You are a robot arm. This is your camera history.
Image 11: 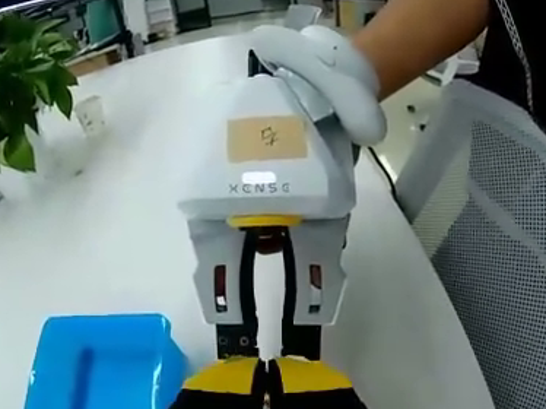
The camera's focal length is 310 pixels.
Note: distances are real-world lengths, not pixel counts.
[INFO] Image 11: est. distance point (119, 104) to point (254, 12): 597.7 centimetres
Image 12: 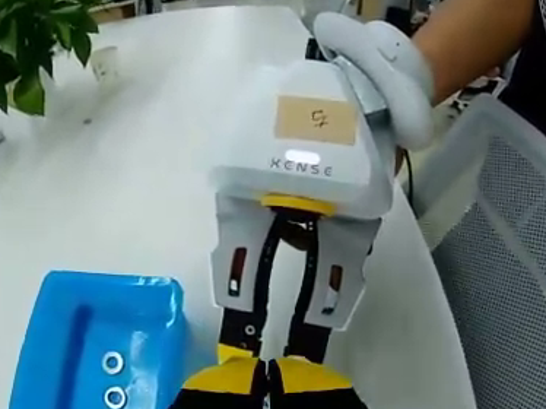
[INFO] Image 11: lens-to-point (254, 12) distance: 546.9 centimetres
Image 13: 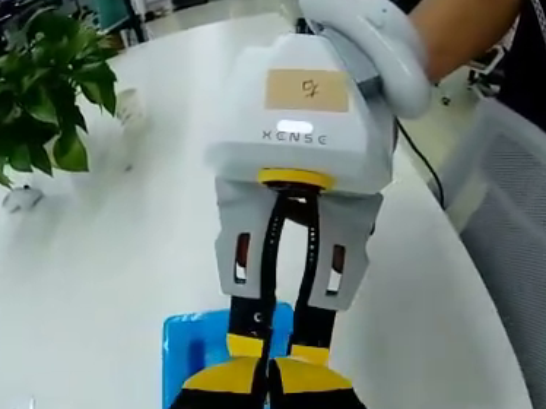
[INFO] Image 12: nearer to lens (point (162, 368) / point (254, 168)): Point (254, 168)
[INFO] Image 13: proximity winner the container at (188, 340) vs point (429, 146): The container at (188, 340)
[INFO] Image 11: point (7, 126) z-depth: 33.5 centimetres
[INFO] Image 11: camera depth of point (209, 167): 9.7 centimetres
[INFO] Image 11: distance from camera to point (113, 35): 132.5 centimetres
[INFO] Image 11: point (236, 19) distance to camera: 550.9 centimetres
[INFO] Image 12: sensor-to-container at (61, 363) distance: 18.4 centimetres
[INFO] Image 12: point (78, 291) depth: 21.2 centimetres
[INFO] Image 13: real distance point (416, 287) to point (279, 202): 24.0 centimetres
